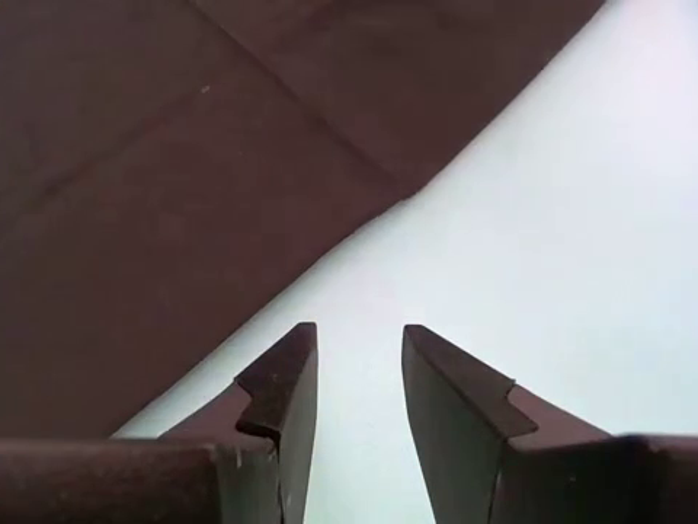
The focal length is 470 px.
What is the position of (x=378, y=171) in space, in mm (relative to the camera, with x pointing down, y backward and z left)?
(-47, -243, -15)

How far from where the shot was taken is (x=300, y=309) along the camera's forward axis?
0.705 ft

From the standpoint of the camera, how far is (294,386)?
0.072 m

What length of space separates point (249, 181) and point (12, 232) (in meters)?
0.116

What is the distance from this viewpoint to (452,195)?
0.809 feet

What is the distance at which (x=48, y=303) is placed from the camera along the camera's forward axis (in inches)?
7.98

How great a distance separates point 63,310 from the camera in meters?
0.202

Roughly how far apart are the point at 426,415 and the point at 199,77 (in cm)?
23.4

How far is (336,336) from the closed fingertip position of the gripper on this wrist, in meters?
0.103

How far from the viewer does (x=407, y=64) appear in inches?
10.76

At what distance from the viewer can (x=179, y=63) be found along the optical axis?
0.827 ft

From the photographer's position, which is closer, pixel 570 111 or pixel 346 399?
pixel 346 399

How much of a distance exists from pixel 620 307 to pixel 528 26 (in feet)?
0.579

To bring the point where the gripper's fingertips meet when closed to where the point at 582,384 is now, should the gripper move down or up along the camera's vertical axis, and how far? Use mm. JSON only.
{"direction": "down", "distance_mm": 35}

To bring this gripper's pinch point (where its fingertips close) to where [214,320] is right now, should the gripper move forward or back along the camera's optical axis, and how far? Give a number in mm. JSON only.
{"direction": "forward", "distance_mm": 95}

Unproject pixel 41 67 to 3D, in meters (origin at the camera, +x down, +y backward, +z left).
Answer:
(-0.106, -0.244, 0.168)

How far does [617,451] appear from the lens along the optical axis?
1.63 inches

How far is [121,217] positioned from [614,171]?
10.19 inches

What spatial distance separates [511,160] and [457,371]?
0.206 metres

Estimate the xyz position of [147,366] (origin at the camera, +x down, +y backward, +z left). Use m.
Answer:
(0.045, -0.196, 0.087)

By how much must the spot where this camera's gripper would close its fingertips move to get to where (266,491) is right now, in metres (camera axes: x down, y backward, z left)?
(0.006, 0.059, 0.012)

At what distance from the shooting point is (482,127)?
26.1 centimetres

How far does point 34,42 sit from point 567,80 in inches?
12.13
